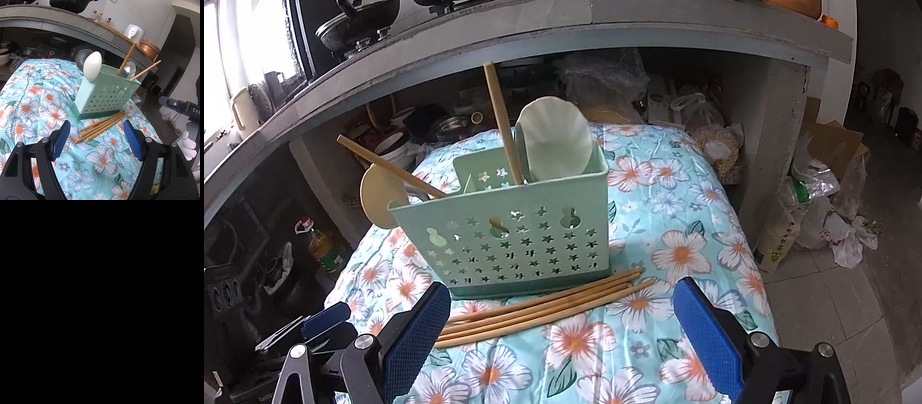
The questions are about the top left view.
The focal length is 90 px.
> Camera-to-metal ladle located at x=83, y=57 range?
17.4 cm
> How far are the white spoon located at x=92, y=67 and the metal ladle located at x=83, y=57 from each other?
3.8 cm
> distance camera the mint-green perforated utensil holder located at x=104, y=97
23.9 cm
> Give me the range from the camera to the floral cloth located at x=34, y=107.
18.1 cm
